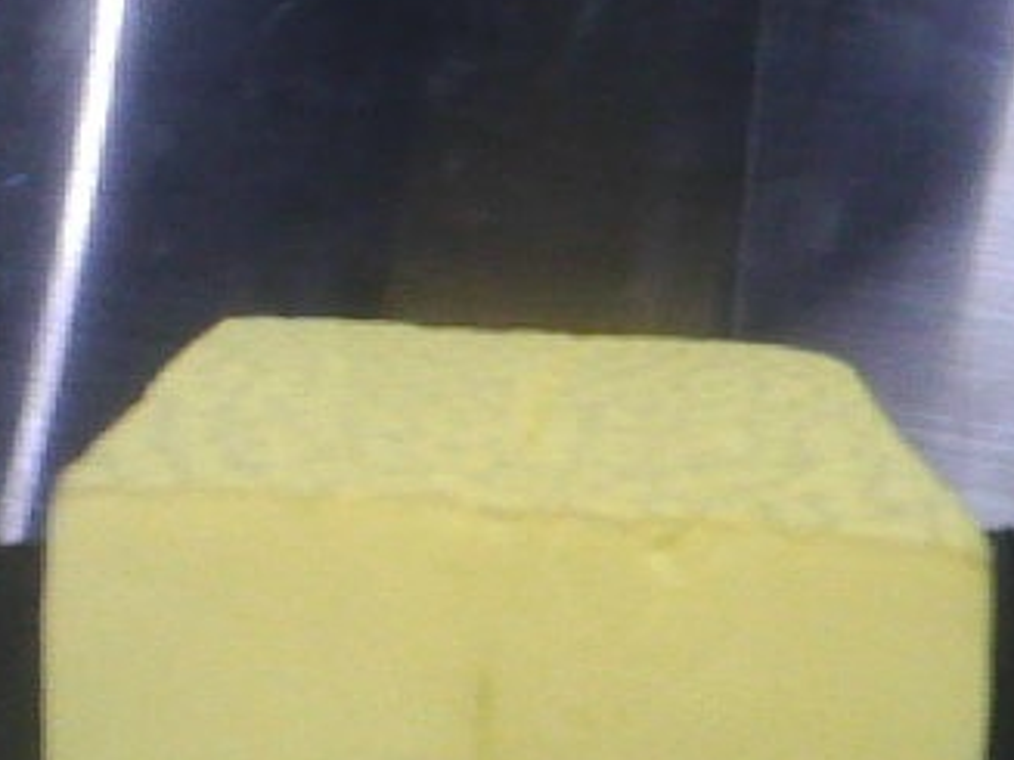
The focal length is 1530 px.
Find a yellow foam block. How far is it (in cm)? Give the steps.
Position in the image: (507, 674)
Edge pixels: (48, 668), (987, 668)
Apparent size = 987 - 48 = 939 px
Real size ≈ 5.1 cm
Depth = focal length · real size / apparent size = 1530 · 5.1 / 939 = 8.3 cm
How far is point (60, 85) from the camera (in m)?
0.19
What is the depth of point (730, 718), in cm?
8.1
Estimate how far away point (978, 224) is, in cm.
19.0
